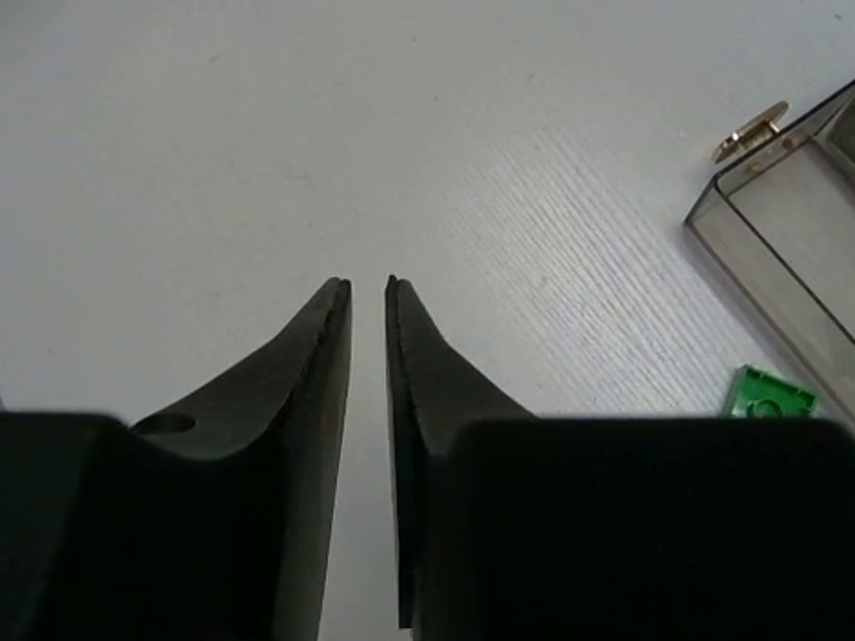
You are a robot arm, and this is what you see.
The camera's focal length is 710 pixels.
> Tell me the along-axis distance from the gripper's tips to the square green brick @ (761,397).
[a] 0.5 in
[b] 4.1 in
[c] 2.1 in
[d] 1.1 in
c
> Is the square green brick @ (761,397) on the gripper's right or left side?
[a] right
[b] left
a
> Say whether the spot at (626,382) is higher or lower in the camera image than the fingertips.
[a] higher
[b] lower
b
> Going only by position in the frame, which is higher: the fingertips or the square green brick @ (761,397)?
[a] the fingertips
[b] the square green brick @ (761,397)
a
